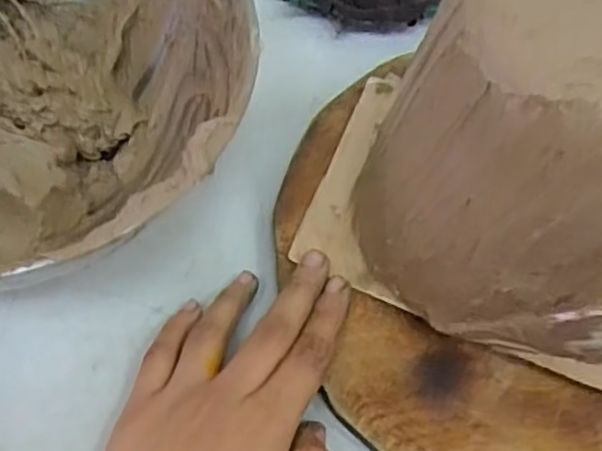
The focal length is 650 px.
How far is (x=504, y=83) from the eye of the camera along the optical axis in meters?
0.224

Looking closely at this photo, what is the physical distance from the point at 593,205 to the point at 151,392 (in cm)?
17.8

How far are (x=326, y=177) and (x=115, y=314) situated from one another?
13.0 centimetres

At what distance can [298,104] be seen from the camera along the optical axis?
1.337 ft

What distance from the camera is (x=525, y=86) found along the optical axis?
220 millimetres

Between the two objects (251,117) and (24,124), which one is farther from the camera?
(251,117)

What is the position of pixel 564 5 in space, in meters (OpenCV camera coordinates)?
(0.078, -0.065, 0.233)

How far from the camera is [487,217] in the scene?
0.832 ft

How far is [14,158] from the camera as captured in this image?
1.017ft

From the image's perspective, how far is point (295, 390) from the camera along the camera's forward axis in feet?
0.887

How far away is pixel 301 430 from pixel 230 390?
3.9cm

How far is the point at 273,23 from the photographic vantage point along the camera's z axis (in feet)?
1.425

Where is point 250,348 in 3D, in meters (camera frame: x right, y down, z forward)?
(-0.022, 0.054, 0.283)

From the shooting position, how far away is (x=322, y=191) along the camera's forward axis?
350 millimetres

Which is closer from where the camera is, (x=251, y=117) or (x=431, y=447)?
(x=431, y=447)

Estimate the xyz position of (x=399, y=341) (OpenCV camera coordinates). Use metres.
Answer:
(0.044, 0.055, 0.315)

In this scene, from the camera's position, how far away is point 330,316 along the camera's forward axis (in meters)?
0.298

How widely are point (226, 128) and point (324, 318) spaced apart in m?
0.096

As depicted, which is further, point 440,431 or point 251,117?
point 251,117

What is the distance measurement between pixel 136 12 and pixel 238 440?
0.768 ft

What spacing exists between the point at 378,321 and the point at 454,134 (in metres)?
0.104
